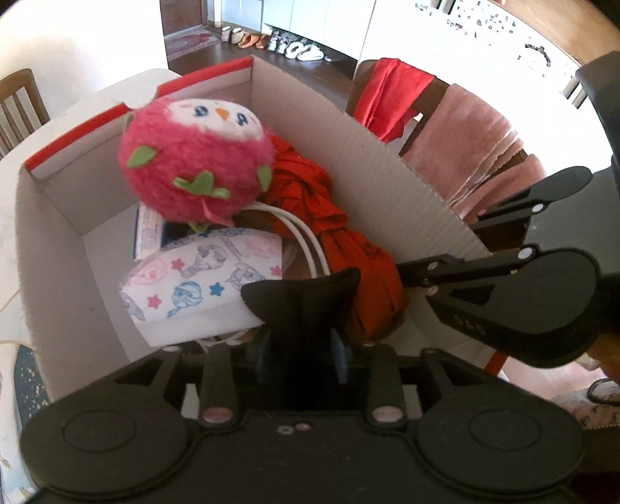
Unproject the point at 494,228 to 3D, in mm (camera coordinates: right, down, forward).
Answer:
(106, -20, 135)

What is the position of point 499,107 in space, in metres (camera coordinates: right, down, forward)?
(1.016, -0.816, 1.091)

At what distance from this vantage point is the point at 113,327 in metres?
0.184

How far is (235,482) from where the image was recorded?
40 millimetres

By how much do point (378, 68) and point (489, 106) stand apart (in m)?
0.194

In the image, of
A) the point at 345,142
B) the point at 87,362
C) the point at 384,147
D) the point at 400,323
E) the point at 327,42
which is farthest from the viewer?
the point at 327,42

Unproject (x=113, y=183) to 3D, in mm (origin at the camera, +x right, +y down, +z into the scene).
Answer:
(-163, -68, 199)

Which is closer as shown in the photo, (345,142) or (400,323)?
(345,142)

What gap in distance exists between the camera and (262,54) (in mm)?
1755

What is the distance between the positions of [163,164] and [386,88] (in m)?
0.430

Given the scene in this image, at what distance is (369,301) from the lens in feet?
0.539

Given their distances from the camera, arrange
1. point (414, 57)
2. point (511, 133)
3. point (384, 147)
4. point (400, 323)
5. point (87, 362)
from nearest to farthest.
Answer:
point (87, 362) < point (384, 147) < point (400, 323) < point (511, 133) < point (414, 57)

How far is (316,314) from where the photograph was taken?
14.2 centimetres

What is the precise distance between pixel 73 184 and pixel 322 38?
6.721 ft

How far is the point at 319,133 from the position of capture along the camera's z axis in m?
0.186

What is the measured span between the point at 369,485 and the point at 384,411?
0.89 inches

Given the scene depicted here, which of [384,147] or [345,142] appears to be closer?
[384,147]

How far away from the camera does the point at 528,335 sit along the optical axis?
0.066 metres

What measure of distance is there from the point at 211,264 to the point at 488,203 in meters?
0.417

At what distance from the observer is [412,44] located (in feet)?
3.854

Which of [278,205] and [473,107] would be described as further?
[473,107]

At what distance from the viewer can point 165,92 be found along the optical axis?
17.0 cm

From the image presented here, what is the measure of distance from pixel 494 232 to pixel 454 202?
366mm
